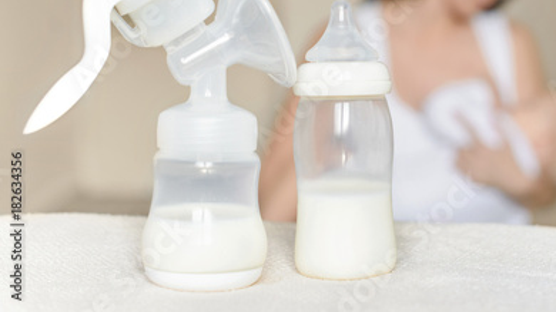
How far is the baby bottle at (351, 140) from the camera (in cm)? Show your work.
Edges: (341, 0), (346, 280)
Physical size ≈ 14.7 cm
Apparent size = √((346 − 341)² + (280 − 0)²) = 280 px
Focal length ≈ 1690 px
Depth = focal length × physical size / apparent size = 1690 × 14.7 / 280 = 88.7 cm
